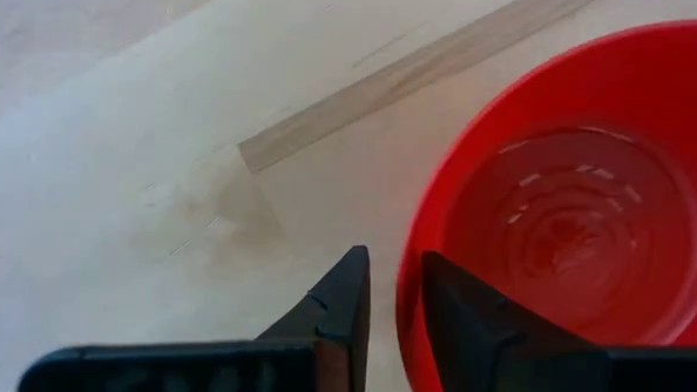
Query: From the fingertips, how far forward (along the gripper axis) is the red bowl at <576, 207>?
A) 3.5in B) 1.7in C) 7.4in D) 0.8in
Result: D)
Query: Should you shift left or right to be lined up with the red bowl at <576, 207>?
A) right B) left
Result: A)
